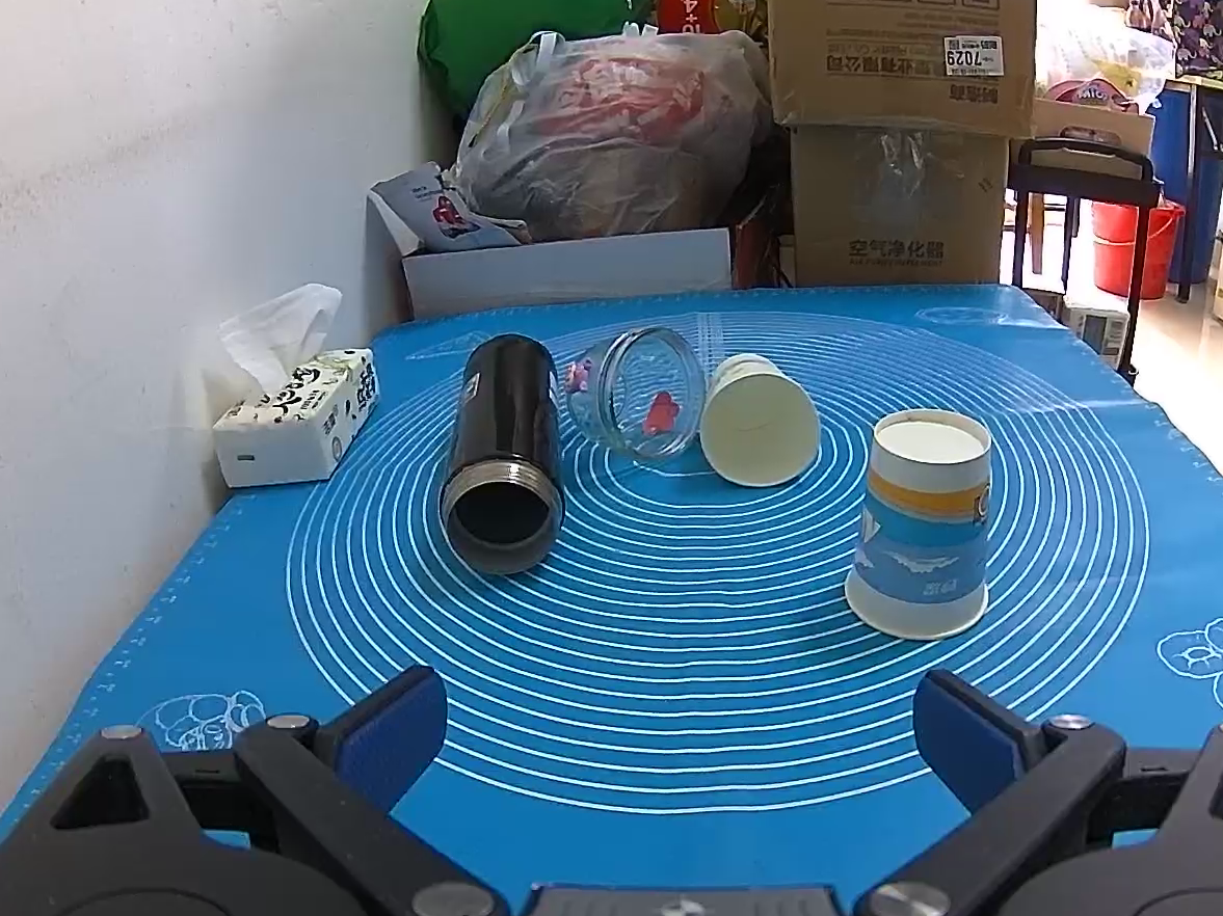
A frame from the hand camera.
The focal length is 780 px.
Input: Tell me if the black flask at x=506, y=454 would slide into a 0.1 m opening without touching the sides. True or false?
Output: True
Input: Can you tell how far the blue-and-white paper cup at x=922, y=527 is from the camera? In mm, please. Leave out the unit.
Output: 315
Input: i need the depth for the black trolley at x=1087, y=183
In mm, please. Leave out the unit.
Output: 784
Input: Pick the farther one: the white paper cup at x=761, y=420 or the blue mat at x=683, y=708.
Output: white paper cup
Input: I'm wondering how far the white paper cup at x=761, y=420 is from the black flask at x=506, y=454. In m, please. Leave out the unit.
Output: 0.147
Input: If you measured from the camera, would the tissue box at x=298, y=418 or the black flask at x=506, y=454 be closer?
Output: black flask
